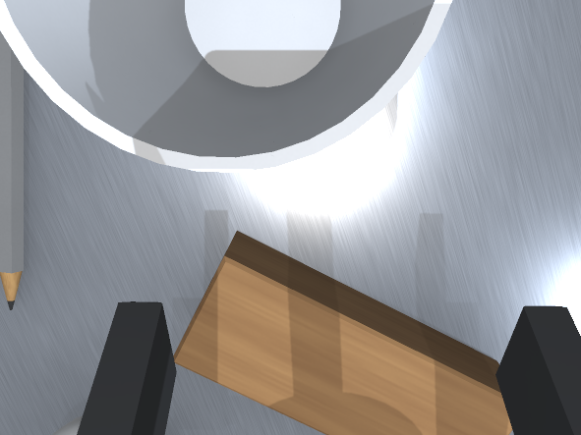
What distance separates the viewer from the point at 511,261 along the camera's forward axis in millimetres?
231

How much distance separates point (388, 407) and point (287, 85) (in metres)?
0.12

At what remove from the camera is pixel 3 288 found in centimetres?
24.0

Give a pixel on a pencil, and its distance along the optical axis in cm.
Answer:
(10,166), 21.9 cm

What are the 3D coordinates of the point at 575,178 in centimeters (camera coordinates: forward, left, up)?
(22.3, -11.2, 1.5)

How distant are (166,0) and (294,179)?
80mm

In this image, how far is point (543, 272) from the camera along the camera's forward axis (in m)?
0.23

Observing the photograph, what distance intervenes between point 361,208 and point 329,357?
0.06 m

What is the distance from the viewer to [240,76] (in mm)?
214

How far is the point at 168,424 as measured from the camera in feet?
0.83

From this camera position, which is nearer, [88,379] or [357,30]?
[357,30]

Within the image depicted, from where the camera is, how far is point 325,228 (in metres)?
0.23

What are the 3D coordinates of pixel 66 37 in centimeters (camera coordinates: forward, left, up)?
(12.4, 4.8, 3.9)

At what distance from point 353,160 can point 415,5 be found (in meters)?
0.11

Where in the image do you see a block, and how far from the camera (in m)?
(340, 359), 0.201 m

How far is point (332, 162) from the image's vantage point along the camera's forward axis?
8.84 inches

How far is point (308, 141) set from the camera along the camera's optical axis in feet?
0.36
